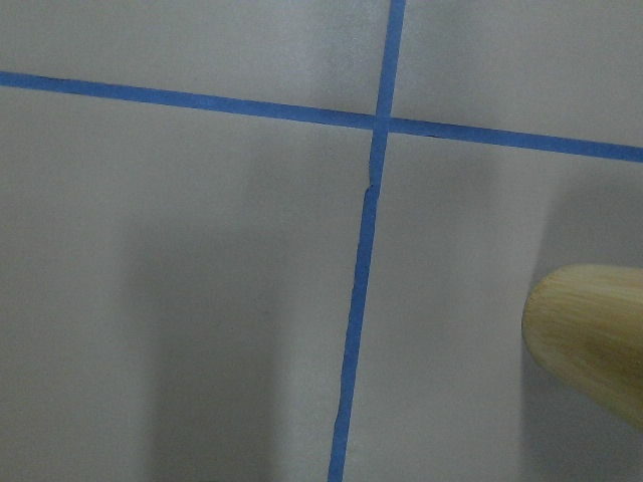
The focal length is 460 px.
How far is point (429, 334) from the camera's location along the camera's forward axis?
31.8 cm

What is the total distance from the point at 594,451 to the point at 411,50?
0.30m

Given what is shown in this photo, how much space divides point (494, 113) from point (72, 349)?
1.090 ft

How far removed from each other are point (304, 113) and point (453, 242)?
134 mm

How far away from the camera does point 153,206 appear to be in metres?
0.32

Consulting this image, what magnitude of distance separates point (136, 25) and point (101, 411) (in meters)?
0.27

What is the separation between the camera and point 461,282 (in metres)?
0.32

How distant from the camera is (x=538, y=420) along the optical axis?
0.32m

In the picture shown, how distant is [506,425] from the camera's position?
1.041 feet

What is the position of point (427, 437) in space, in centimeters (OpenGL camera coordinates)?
(7.2, -13.6, -31.9)

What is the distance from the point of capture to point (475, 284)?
0.32 metres

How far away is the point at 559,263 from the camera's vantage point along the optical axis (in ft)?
1.03

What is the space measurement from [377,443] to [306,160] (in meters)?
0.20

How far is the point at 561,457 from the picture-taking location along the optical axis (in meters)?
0.32

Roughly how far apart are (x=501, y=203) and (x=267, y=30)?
19.8 centimetres

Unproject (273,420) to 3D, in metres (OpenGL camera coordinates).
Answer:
(-0.034, -0.125, -0.320)

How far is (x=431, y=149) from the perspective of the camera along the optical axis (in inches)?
12.44

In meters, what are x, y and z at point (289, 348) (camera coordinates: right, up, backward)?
(-0.023, -0.075, -0.319)
